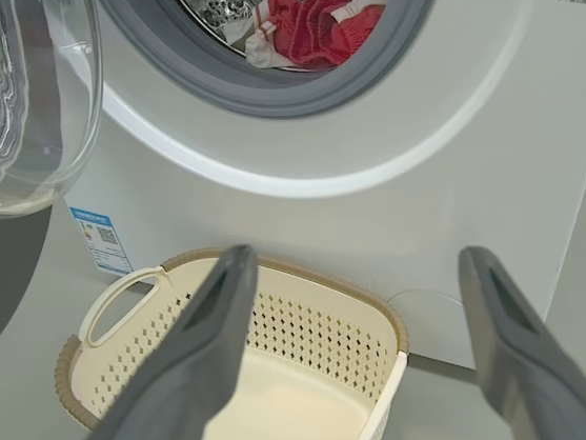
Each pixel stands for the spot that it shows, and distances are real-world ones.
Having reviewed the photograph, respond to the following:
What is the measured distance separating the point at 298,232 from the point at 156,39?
21.6 centimetres

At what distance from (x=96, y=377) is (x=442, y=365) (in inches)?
13.97

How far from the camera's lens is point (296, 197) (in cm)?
48.2

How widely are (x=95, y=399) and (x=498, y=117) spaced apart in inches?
15.92

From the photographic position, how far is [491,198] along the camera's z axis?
40.0 centimetres

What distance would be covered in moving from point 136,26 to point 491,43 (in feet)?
0.979

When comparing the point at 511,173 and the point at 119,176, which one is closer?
the point at 511,173

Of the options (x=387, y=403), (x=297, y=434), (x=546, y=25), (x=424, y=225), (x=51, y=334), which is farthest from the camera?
(x=51, y=334)

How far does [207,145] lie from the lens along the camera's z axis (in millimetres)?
510

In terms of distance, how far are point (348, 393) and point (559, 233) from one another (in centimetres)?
27.2

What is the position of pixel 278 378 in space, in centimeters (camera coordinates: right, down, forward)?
(-1.6, 17.3, 57.6)

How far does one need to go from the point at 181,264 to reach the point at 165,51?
211mm

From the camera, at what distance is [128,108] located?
1.701 feet

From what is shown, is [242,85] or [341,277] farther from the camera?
[341,277]

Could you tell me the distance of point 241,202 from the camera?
20.26 inches

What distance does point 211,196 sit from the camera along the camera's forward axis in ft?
1.728

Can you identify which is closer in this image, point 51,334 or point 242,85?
point 242,85

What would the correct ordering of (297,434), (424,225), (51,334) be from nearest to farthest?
(424,225)
(297,434)
(51,334)

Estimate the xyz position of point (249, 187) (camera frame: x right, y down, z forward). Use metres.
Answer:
(-0.041, -0.031, 0.502)

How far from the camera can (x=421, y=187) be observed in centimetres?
42.1

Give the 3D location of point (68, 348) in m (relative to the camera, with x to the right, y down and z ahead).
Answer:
(-0.186, 0.107, 0.447)

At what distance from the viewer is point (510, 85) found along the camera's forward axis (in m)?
0.340

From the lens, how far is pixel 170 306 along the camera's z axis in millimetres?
553
